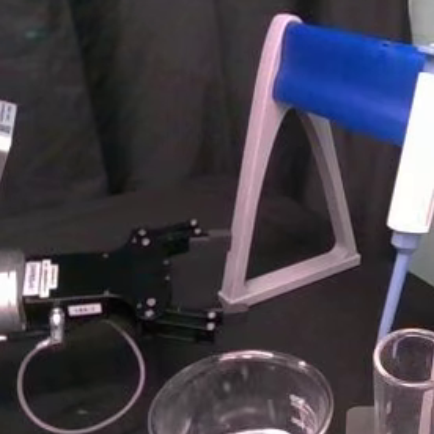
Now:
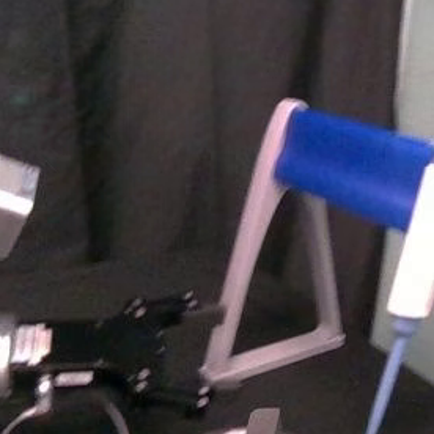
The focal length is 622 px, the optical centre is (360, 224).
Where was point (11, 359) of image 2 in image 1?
[22, 293]
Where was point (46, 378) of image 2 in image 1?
[56, 310]
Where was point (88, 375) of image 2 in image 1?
[97, 305]
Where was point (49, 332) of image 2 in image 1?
[55, 266]
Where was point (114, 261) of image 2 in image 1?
[133, 193]
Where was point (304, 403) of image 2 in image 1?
[317, 323]
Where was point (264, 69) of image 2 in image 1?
out of view
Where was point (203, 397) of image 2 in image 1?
[211, 321]
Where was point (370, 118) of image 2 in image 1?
[382, 30]
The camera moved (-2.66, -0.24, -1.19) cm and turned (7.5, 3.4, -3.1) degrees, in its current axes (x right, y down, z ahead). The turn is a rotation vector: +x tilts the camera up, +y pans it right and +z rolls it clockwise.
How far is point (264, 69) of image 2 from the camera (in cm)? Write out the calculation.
In image 1: out of view, so can't triangulate
Depth by eye ≈ 89.9 cm
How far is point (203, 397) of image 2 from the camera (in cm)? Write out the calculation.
In image 1: (211, 321)
Lens distortion: small
Corrected for the turn = (211, 321) rotated by (-7.5, -3.4, 3.1) degrees = (159, 399)
Shift in x = 159 - 203 = -44 px
Pixels from centre = 159 - 360 = -201 px
Depth = (focal length × move right - pixels from centre × move ahead) / shift = (622 × (-2.66) - (-201) × (-1.19)) / (-44) = (-1654.52 - 239.19) / (-44) = -1893.71 / (-44) = 43.0 cm
